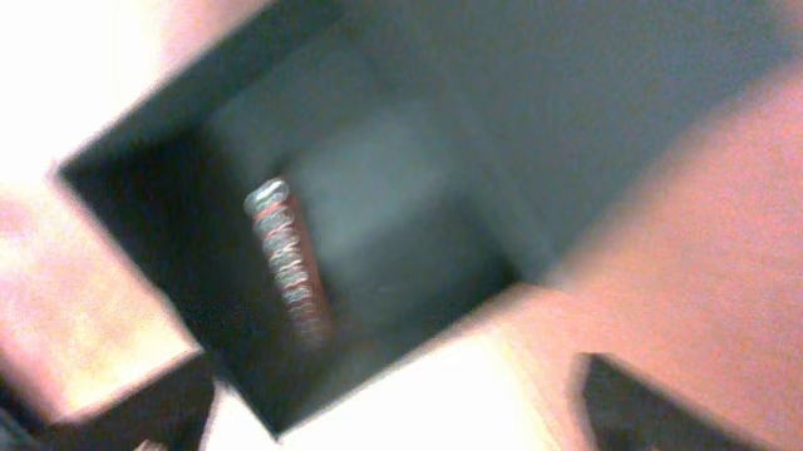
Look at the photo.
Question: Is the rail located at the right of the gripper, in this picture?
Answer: no

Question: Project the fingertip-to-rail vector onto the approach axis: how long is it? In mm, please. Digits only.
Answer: 161

